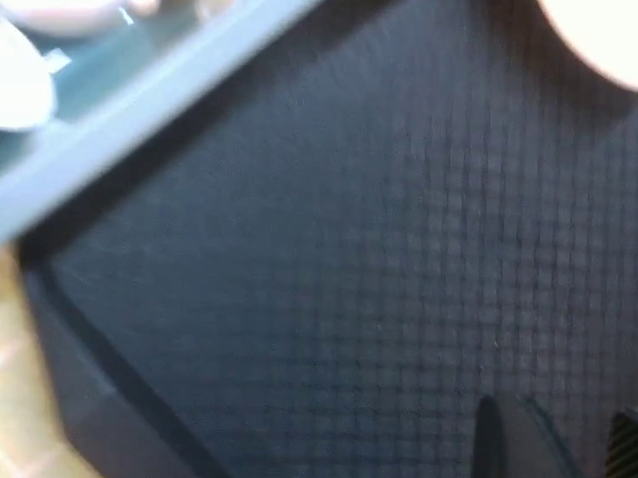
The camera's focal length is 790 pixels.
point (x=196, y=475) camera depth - 28 cm
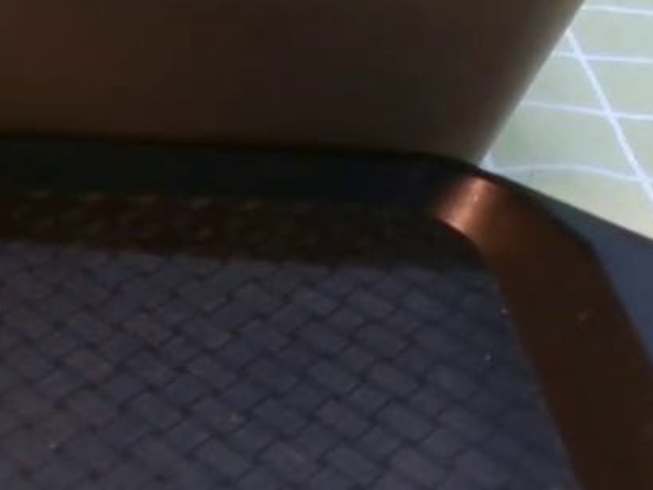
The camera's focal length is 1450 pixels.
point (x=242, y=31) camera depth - 38 cm
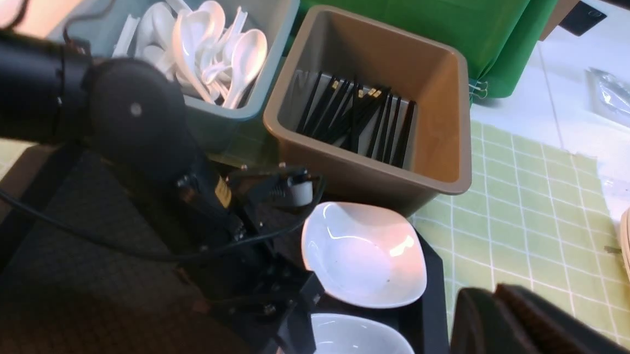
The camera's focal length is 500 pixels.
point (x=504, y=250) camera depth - 58 cm
